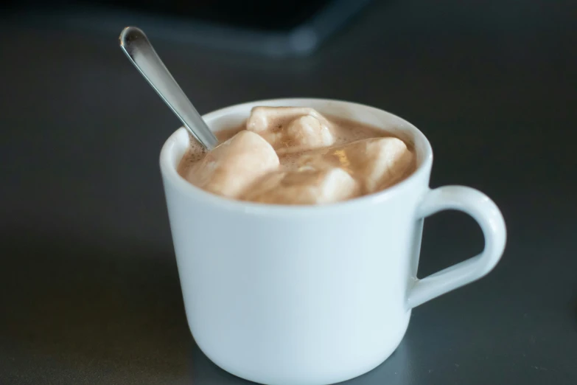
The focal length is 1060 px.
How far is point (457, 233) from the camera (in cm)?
40.9
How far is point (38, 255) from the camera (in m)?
0.40
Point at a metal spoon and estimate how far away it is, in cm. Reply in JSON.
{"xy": [164, 84], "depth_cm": 35.2}
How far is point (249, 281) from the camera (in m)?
0.31
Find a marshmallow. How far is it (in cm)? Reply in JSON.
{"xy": [304, 186], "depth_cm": 30.7}
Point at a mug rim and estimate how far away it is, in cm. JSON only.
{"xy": [288, 208], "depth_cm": 29.7}
